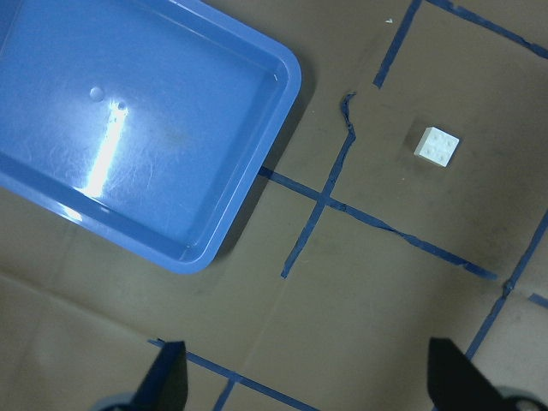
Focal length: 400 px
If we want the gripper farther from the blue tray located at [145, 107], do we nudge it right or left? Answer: right
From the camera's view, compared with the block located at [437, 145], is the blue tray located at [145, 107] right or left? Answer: left
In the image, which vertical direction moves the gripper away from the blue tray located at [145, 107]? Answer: down
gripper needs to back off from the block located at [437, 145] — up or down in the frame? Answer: down
